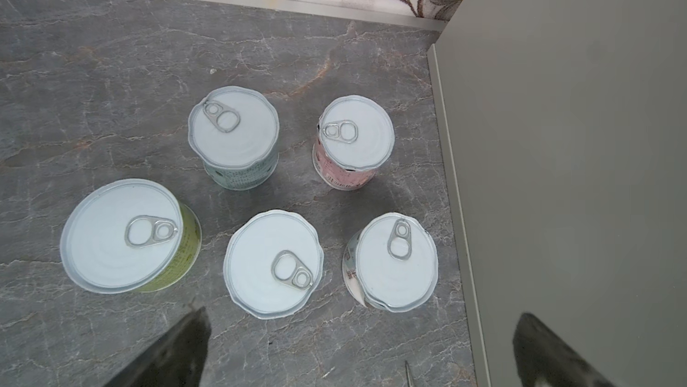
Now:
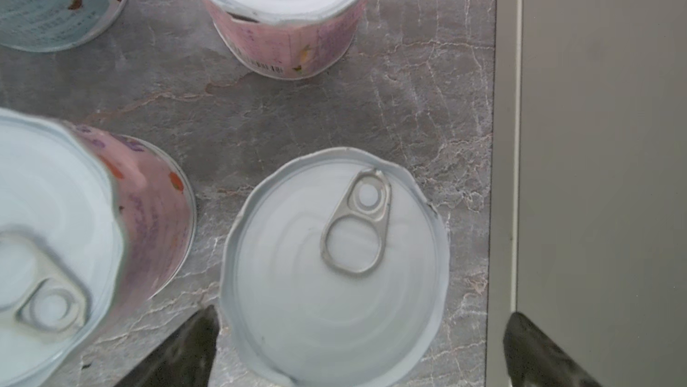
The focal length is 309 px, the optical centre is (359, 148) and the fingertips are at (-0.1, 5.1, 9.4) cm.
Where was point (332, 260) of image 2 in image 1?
[392, 252]
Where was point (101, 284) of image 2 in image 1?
[316, 270]
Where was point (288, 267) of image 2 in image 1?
[377, 256]
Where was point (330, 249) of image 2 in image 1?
[391, 248]
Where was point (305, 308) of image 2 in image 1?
[385, 272]
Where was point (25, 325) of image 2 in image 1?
[293, 285]
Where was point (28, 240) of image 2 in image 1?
[292, 254]
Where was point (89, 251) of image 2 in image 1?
[311, 258]
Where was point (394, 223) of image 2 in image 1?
[413, 238]
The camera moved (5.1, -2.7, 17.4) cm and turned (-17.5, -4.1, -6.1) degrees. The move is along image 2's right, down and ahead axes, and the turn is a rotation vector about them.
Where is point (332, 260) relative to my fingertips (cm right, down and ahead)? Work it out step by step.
Same point in image 1: (392, 252)
Lens distortion: small, but non-square pixels can throw off triangulation
Depth by eye ≈ 10.0 cm
Right of the camera ≈ -0.9 cm
Down from the camera ≈ 3.4 cm
Offset = (right, down, depth) − fingertips = (-0.9, 3.4, 10.0) − (-0.1, 5.1, 9.4) = (-0.8, -1.7, 0.6) cm
If I closed now, would that point be between the fingertips? maybe
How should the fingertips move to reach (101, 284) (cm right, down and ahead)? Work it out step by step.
Same point in image 1: (316, 270)
Lens distortion: small
Corrected for the turn = (316, 270) rotated by (17.5, 4.1, 6.1) degrees = (334, 166)
Disparity in x = 334 − 101 = 233 px
Pixels from centre = 334 − 359 = -25 px
Depth = (focal length × move right − pixels from centre × move ahead) ÷ disparity = (309 × 5.1 − (-25) × 17.4) ÷ 233 = (1575.9 − (-435)) ÷ 233 = 2010.9 ÷ 233 = 8.6 cm
Right of the camera ≈ -7.2 cm
Down from the camera ≈ 3.6 cm
Offset = (right, down, depth) − fingertips = (-7.2, 3.6, 8.6) − (-0.1, 5.1, 9.4) = (-7.1, -1.5, -0.8) cm
If I closed now, would that point be between the fingertips? no
